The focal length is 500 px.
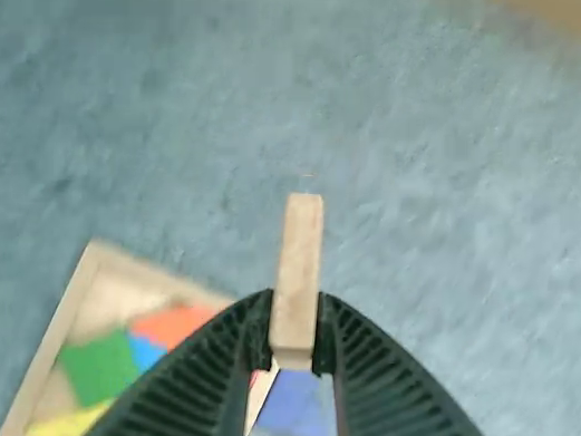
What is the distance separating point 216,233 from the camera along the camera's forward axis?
28.4cm

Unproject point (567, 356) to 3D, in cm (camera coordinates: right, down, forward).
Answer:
(16.4, 8.2, 29.1)

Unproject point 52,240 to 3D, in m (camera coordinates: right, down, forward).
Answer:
(-0.128, 0.012, 0.282)

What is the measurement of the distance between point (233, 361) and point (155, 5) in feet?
0.79

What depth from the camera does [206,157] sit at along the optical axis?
0.931 ft

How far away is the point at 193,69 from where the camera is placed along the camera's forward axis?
0.28 meters

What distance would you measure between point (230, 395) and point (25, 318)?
0.763 ft

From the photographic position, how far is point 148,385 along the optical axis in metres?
0.09

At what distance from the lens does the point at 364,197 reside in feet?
0.94

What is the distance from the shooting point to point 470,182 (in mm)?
288

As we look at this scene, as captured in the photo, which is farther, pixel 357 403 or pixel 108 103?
pixel 108 103

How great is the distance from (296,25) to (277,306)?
21.4 centimetres

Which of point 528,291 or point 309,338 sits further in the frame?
point 528,291

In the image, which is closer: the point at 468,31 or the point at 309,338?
the point at 309,338

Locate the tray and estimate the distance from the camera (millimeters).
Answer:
(59,335), 275 millimeters

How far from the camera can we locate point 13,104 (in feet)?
0.92

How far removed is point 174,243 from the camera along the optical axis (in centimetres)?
28.4

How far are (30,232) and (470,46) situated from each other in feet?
0.88
